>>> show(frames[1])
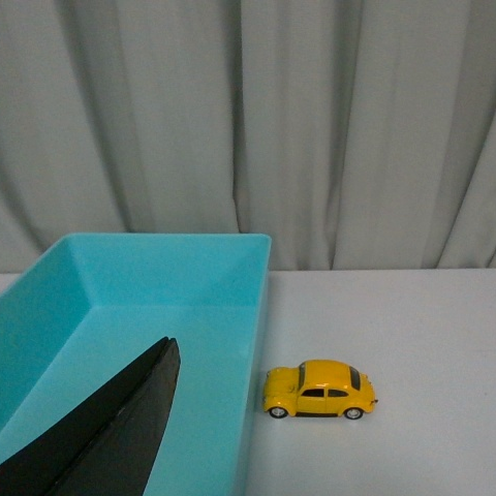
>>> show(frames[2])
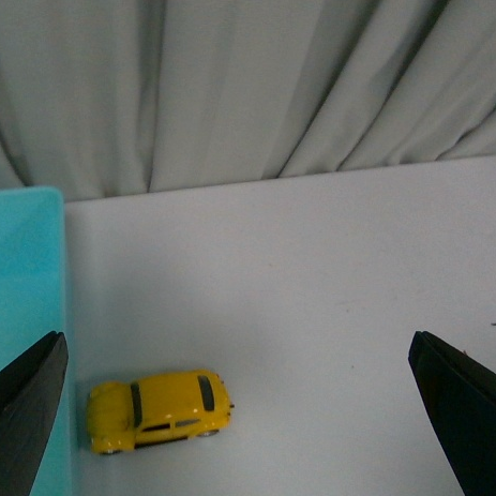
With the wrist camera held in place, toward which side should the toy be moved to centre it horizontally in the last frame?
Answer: right
